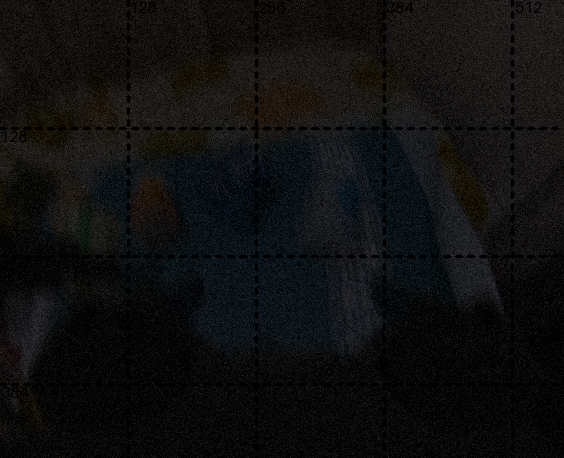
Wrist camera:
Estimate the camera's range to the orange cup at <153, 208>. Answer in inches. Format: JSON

{"result_in": 10.5}

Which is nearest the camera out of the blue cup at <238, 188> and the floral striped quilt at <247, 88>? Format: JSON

{"result": "blue cup"}

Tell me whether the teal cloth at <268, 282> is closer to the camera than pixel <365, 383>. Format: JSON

{"result": false}

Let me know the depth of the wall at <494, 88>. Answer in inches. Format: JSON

{"result_in": 19.7}

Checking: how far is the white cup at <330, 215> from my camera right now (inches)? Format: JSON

{"result_in": 9.4}

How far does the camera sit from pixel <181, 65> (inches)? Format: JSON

{"result_in": 41.1}

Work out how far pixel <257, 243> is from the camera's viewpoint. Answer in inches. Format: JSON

{"result_in": 11.6}

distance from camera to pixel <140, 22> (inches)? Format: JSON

{"result_in": 35.2}

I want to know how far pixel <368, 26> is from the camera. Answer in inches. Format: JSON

{"result_in": 42.0}

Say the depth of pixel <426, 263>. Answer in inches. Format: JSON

{"result_in": 10.2}

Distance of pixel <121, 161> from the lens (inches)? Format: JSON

{"result_in": 27.8}

